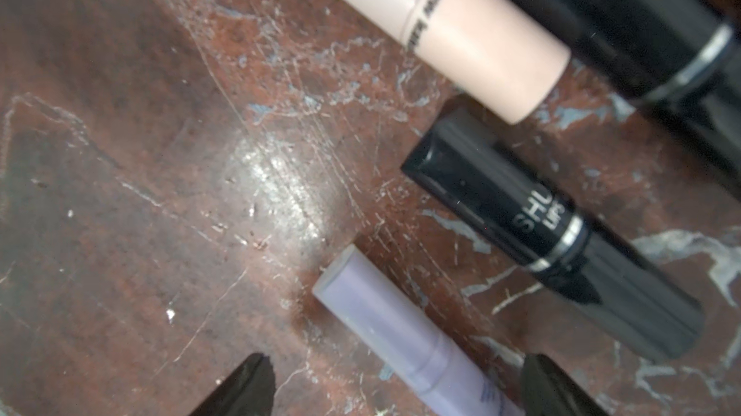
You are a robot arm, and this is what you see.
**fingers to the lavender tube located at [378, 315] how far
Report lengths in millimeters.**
I'd put it at 17 millimeters.

